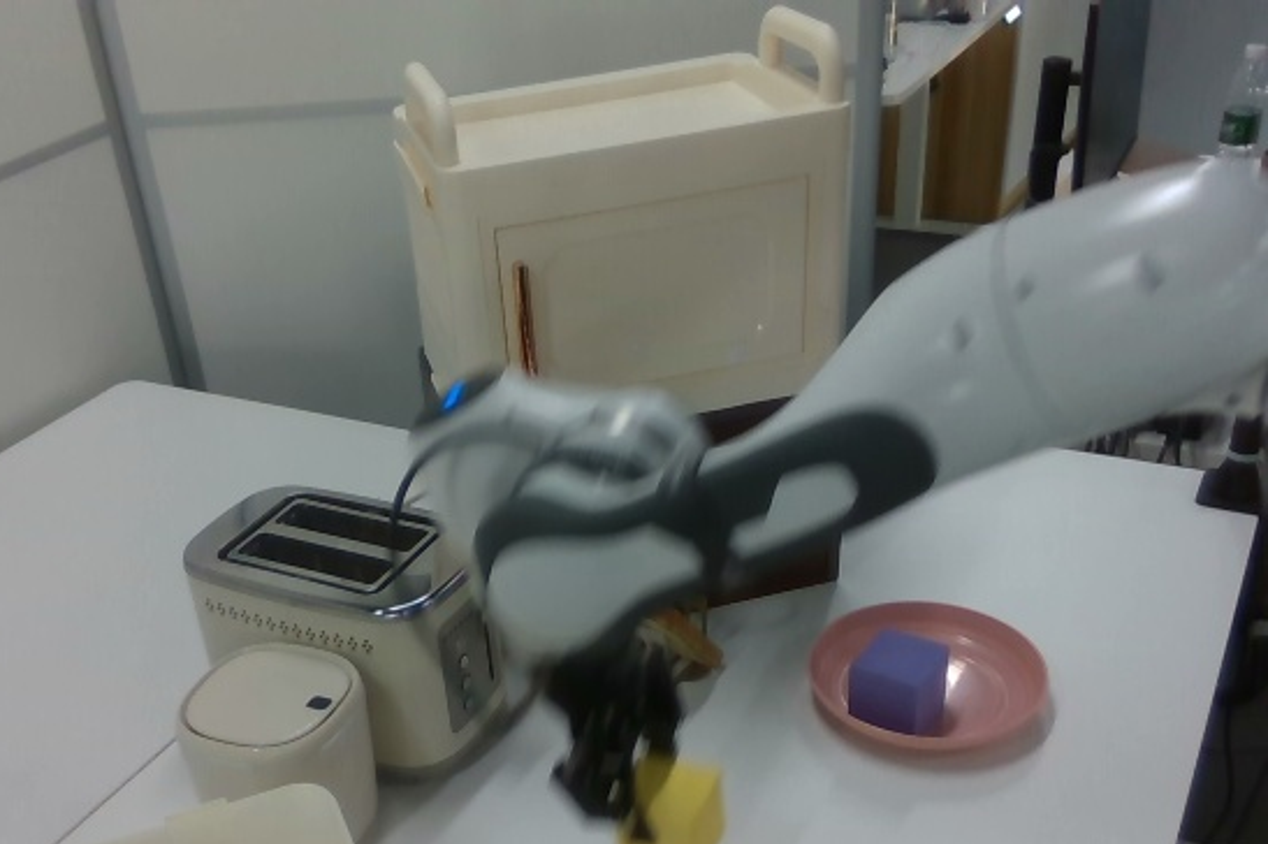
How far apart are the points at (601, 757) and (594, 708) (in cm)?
4.1
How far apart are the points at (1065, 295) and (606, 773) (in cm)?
47.3
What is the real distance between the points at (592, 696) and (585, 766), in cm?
5.1
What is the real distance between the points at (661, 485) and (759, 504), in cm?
5.1
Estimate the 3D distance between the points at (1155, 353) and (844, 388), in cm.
13.1
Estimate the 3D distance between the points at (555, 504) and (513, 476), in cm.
10.3
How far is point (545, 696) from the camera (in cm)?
92.1
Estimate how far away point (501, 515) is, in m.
0.740
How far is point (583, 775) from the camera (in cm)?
91.0
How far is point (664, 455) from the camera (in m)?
0.781
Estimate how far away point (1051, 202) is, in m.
0.636
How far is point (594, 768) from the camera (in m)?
0.962
